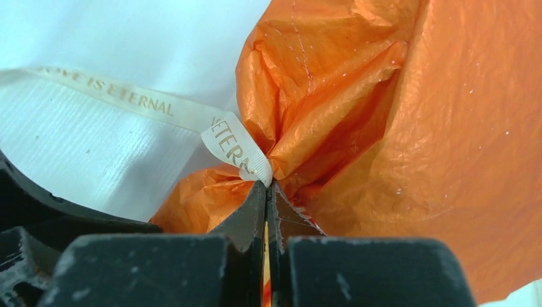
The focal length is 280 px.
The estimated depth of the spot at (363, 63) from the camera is 16 centimetres.
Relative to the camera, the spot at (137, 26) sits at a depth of 24 centimetres.
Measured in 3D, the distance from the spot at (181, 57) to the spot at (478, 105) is 23 centimetres.
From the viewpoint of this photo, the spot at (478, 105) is 17 centimetres away.
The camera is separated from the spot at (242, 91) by 16 centimetres.
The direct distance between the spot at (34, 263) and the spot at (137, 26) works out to 21 centimetres.
